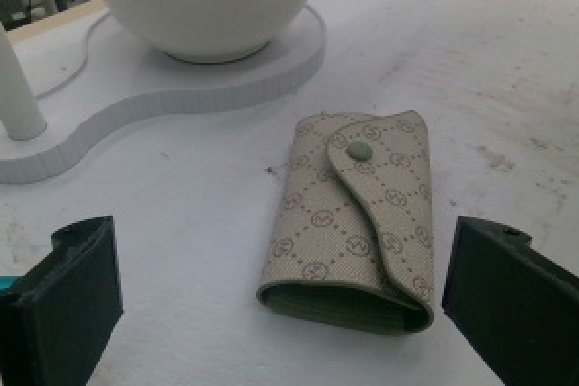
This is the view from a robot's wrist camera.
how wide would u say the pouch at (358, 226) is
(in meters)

~0.060 meters

